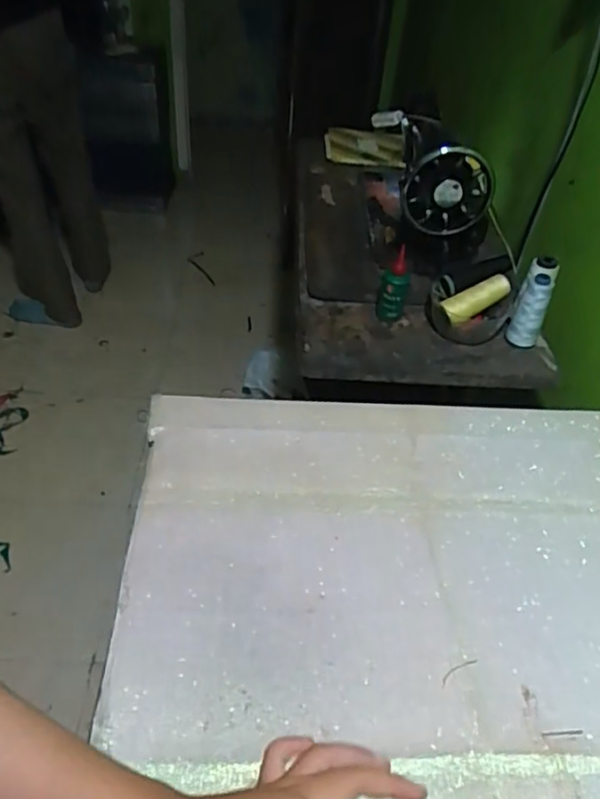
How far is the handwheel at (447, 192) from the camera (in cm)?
95.1
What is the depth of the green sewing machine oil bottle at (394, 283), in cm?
95.3
